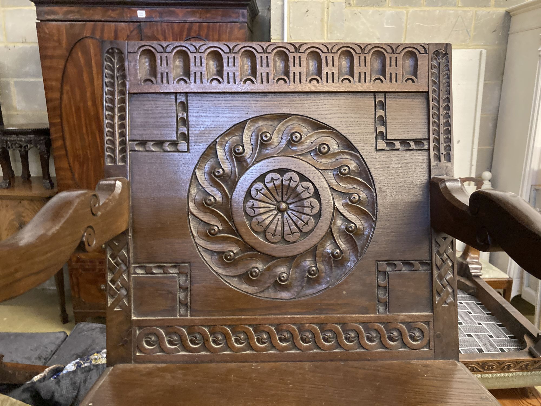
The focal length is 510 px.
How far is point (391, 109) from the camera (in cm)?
86.4
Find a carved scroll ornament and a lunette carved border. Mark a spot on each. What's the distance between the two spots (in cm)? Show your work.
Carved scroll ornament: at (281, 337), depth ≈ 85.9 cm
Lunette carved border: at (277, 67), depth ≈ 86.1 cm
Gap in the image plane ≈ 45.3 cm
Depth gap = 86.1 − 85.9 = 0.2 cm
Distance = √(gap in the image plane² + depth gap²) = √(45.3² + 0.2²) = 45.3 cm
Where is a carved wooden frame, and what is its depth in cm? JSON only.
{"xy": [278, 79], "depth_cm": 85.6}
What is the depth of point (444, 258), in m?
0.87
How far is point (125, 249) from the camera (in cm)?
84.4
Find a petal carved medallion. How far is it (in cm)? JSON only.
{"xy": [281, 206], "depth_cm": 86.4}
